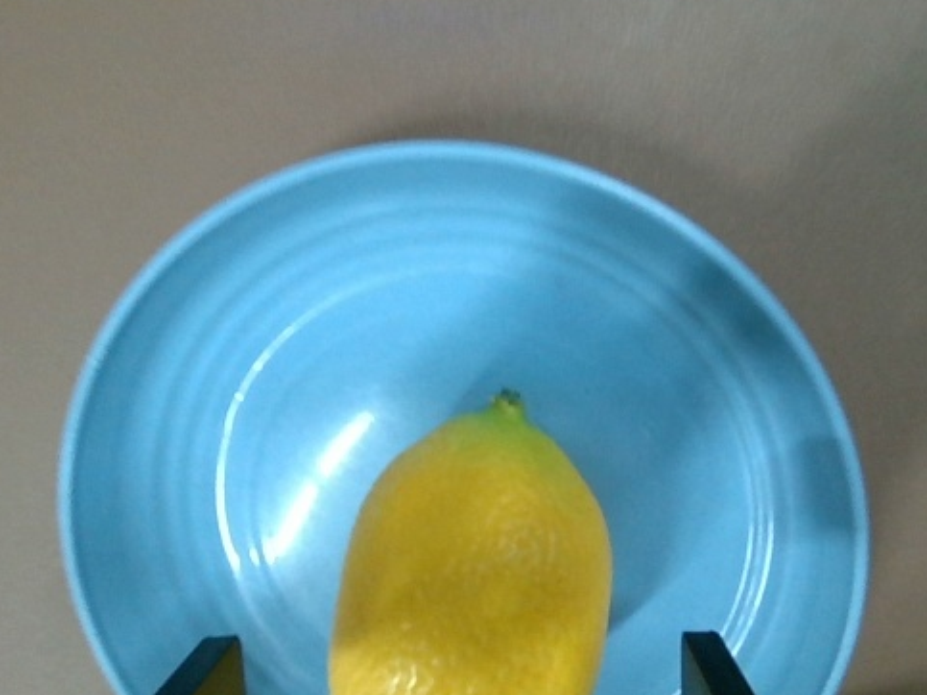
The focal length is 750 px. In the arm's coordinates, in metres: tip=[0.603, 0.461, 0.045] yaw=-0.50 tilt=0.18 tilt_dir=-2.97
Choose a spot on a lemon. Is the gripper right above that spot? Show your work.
Lemon: pixel (473, 607)
Going straight down, the gripper lands at: (464, 644)
Gap right in the image ≈ 0.005 m
Gap up in the image ≈ 0.021 m
Image right, in the arm's axes = (cos(yaw), sin(yaw)) = (cos(-0.50), sin(-0.50)) = (0.878, -0.479)
Image up, in the arm's axes = (-sin(yaw), cos(yaw)) = (0.479, 0.878)
Move = gap right × image right + gap up × image up = 0.005 × (0.878, -0.479) + 0.021 × (0.479, 0.878) = (0.014, 0.016) m
New position = tip + move = (0.603, 0.461) + (0.014, 0.016) = (0.617, 0.477) m
Length of the move = √(0.014² + 0.016²) = 0.021 m
Lined up (within 0.02 m)? 0.021 ≥ 0.02, so no
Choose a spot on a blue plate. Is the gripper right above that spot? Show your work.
Blue plate: pixel (162, 411)
Going straight down, the gripper lands at: (464, 644)
Gap right in the image ≈ -0.082 m
Gap up in the image ≈ 0.044 m
Image right, in the arm's axes = (cos(yaw), sin(yaw)) = (cos(-0.50), sin(-0.50)) = (0.878, -0.479)
Image up, in the arm's axes = (-sin(yaw), cos(yaw)) = (0.479, 0.878)
Move = gap right × image right + gap up × image up = -0.082 × (0.878, -0.479) + 0.044 × (0.479, 0.878) = (-0.051, 0.078) m
New position = tip + move = (0.603, 0.461) + (-0.051, 0.078) = (0.552, 0.539) m
Length of the move = √((-0.051)² + 0.078²) = 0.093 m
Lined up (within 0.02 m)? 0.093 ≥ 0.02, so no
